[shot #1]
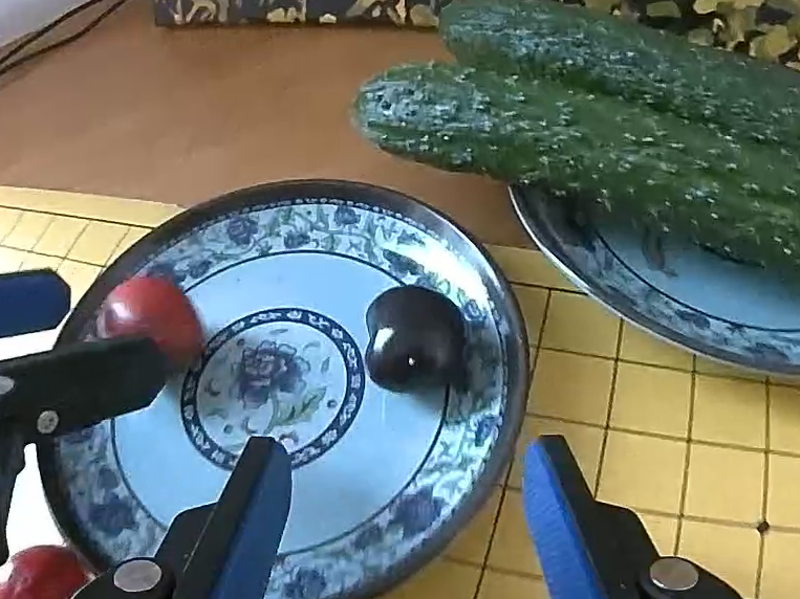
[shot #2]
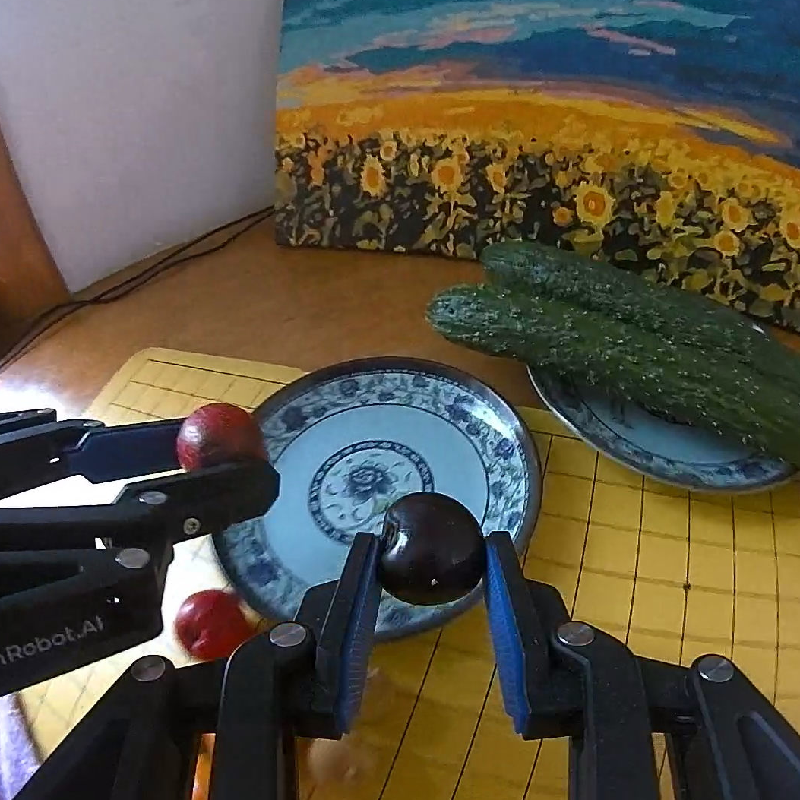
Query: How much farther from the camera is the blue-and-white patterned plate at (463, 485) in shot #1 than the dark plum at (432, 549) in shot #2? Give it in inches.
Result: 1.7 inches.
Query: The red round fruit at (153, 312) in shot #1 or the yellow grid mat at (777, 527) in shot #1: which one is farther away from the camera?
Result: The red round fruit.
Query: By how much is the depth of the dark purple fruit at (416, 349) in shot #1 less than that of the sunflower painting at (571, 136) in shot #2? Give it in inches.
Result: 4.3 inches.
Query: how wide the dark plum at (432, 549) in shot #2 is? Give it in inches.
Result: 1.0 inches.
